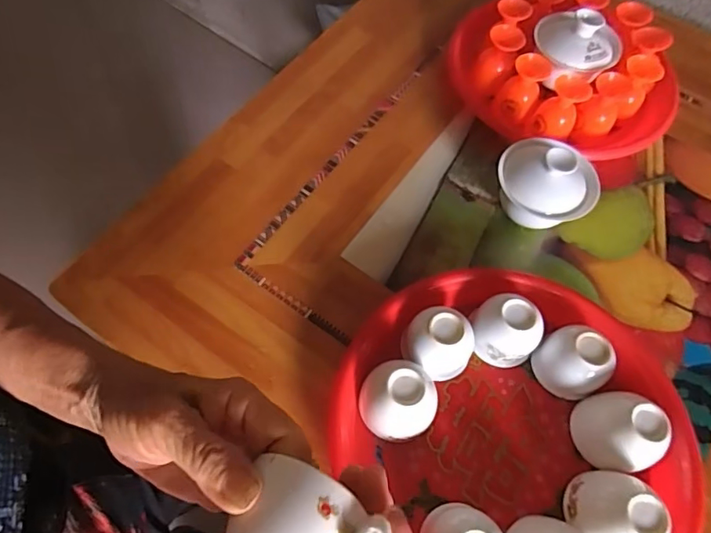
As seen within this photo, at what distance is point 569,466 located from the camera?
1.307 feet

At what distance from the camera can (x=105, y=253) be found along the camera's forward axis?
0.440 m

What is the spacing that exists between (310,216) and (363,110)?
14.3 centimetres

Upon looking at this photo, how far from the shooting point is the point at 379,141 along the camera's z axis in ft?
1.732

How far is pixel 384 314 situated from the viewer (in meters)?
0.410

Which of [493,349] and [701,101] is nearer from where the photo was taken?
[493,349]

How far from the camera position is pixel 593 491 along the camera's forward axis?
36.8 centimetres

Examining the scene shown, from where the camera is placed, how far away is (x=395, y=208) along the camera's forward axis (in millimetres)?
489

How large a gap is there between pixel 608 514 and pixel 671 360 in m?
0.161

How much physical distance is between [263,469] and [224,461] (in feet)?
0.056

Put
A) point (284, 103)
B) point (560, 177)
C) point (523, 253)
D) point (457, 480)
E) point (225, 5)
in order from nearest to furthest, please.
point (457, 480) < point (560, 177) < point (523, 253) < point (284, 103) < point (225, 5)

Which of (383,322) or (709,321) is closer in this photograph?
(383,322)

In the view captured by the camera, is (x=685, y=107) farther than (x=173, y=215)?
Yes

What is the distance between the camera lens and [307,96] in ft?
1.787

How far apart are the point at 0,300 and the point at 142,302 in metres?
0.123

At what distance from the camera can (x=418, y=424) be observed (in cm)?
37.1

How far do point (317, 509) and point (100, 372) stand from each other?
0.454 feet

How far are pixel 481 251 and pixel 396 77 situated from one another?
22.0cm

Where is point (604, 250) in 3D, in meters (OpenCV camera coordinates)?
(0.224, -0.015, 0.490)

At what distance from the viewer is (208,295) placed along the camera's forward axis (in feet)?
1.409

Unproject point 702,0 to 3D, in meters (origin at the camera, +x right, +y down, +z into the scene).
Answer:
(0.414, -0.319, 0.659)

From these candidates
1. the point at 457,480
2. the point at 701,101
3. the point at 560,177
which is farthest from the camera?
the point at 701,101

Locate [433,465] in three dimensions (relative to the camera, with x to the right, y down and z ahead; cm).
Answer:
(5.7, 14.7, 38.8)
